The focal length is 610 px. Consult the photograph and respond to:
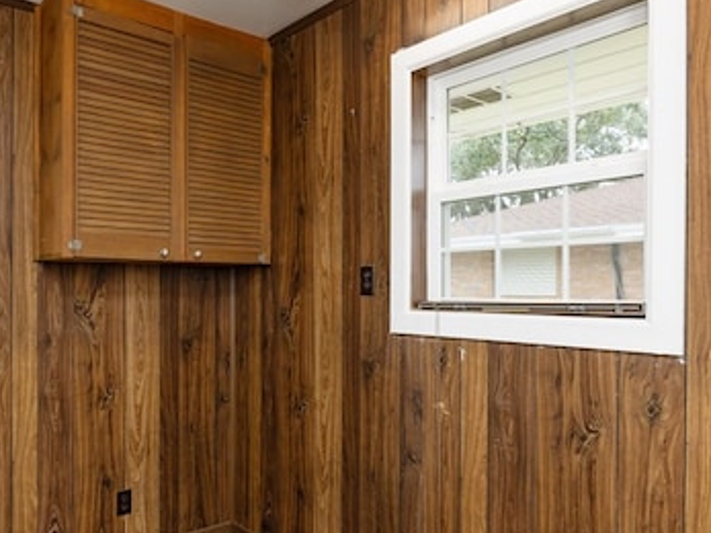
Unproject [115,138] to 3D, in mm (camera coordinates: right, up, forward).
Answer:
(-974, 517, 2392)

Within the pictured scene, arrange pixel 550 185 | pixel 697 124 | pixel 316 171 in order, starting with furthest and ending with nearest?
pixel 316 171, pixel 550 185, pixel 697 124

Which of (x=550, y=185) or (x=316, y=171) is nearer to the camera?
(x=550, y=185)

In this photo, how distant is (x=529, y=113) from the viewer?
84.6 inches

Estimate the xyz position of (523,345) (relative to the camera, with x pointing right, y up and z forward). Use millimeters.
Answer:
(501, -246, 1964)

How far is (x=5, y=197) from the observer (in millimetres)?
2366

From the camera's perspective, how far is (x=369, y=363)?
95.5 inches

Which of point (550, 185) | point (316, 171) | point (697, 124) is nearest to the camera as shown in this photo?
point (697, 124)

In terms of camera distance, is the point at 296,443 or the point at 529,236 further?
the point at 296,443

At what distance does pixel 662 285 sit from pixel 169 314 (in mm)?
2108

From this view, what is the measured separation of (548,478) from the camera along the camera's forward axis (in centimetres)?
189

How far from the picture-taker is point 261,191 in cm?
289

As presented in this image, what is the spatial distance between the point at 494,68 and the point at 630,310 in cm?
95

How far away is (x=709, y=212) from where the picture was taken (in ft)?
5.31

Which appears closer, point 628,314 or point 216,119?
point 628,314

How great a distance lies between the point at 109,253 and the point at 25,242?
16.3 inches

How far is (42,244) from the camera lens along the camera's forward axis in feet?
7.91

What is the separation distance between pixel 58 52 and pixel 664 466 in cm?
246

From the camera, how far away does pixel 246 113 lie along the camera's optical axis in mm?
2853

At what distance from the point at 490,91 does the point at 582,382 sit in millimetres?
1046

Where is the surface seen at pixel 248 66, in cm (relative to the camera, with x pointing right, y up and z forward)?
(-51, 93, 286)

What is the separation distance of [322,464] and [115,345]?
109 centimetres

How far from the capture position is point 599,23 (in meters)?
1.97
